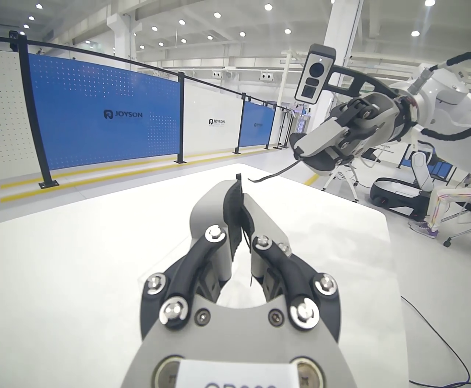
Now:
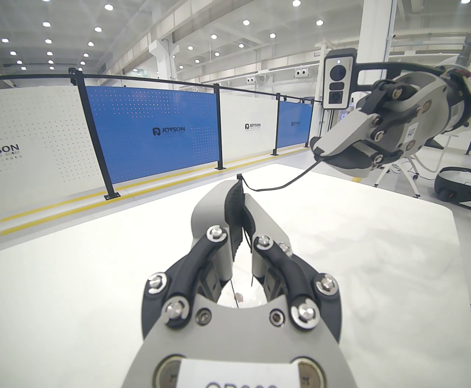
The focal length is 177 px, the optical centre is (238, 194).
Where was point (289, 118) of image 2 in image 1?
[253, 119]
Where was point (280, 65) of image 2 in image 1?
[247, 65]
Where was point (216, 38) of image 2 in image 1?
[184, 24]
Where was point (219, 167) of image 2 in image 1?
[179, 161]
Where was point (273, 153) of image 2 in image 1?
[236, 152]
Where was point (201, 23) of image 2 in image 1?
[170, 5]
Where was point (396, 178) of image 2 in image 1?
[340, 183]
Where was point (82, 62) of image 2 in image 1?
[26, 26]
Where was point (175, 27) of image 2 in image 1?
[140, 3]
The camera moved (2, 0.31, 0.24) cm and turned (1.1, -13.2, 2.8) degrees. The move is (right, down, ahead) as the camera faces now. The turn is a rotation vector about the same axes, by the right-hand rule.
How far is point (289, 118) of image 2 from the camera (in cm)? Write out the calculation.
Match in image 1: (253, 119)
Lens distortion: small
Without the rotation = (253, 119) rotated by (-1.1, 13.2, -2.8) degrees = (291, 118)
Disparity in x = 291 − 289 = 2 px, too small to triangulate
Depth ≈ 365.6 cm
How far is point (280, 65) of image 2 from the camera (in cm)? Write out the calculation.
Match in image 1: (247, 65)
Lens distortion: small
Without the rotation = (247, 65) rotated by (-1.1, 13.2, -2.8) degrees = (282, 64)
Disparity in x = 282 − 280 = 2 px, too small to triangulate
Depth ≈ 478.6 cm
